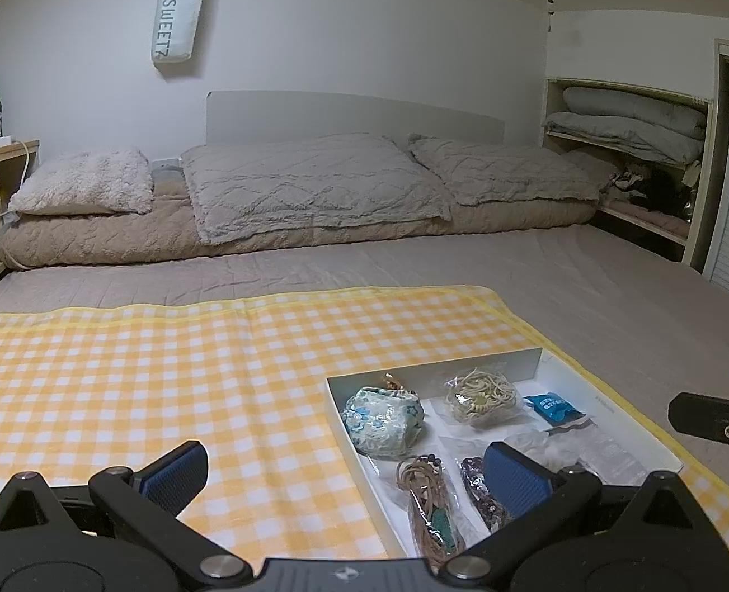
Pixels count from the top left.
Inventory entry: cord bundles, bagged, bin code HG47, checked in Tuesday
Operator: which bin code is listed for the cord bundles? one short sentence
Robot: The bin code for the cord bundles is HG47.
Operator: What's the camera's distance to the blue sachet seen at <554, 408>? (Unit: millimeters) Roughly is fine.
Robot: About 459 mm.
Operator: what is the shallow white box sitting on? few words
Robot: the yellow checked cloth
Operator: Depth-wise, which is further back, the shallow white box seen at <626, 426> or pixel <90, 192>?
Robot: Probably pixel <90, 192>.
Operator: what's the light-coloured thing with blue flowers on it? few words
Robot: a floral drawstring pouch
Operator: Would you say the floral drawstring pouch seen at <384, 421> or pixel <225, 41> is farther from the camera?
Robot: Pixel <225, 41>, by depth.
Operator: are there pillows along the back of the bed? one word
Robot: Yes
